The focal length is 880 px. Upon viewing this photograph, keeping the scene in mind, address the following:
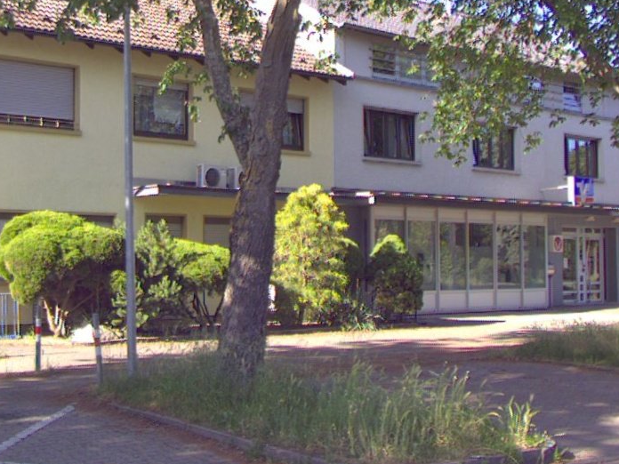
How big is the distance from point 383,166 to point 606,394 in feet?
46.9

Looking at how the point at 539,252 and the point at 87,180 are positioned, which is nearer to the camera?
the point at 87,180

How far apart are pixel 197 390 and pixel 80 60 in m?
11.3

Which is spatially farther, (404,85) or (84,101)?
(404,85)

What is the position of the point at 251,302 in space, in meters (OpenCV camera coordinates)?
(-0.62, 0.71, 9.18)

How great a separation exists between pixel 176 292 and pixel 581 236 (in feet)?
60.4

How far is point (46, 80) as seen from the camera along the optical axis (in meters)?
17.7

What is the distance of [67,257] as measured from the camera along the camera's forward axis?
592 inches

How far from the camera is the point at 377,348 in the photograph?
14093 mm

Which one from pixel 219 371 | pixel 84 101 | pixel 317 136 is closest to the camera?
pixel 219 371

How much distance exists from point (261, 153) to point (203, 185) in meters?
9.82

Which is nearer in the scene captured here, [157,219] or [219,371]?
[219,371]

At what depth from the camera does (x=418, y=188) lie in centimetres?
2350

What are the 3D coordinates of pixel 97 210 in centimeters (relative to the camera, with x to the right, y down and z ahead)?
(-458, -46, 1844)

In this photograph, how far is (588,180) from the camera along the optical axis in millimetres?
31289

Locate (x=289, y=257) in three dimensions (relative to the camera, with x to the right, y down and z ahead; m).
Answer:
(-0.50, 0.54, 20.02)

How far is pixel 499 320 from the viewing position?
66.3 ft

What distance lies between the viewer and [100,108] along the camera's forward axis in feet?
60.5

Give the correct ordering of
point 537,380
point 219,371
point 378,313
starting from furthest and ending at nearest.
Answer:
point 378,313 > point 537,380 > point 219,371

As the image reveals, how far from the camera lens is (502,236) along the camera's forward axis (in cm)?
3023

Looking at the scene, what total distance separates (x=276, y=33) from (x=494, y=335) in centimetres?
897

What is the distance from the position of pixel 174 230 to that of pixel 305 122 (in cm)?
480

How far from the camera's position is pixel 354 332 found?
16.7m
